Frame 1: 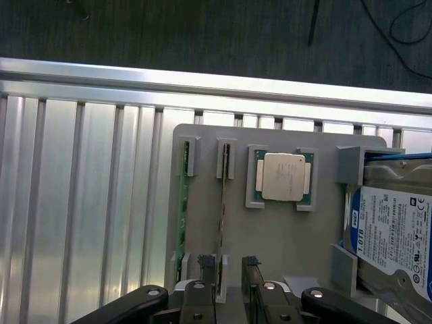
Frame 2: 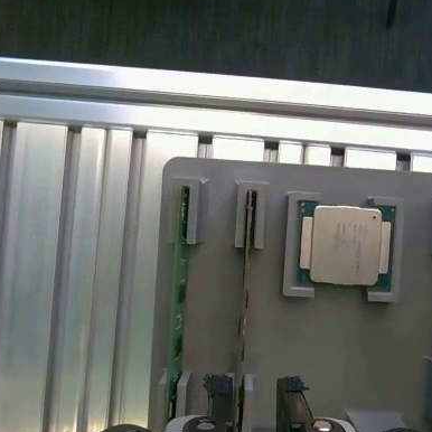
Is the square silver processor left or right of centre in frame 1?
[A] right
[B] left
[A] right
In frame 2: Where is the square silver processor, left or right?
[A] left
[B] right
[B] right
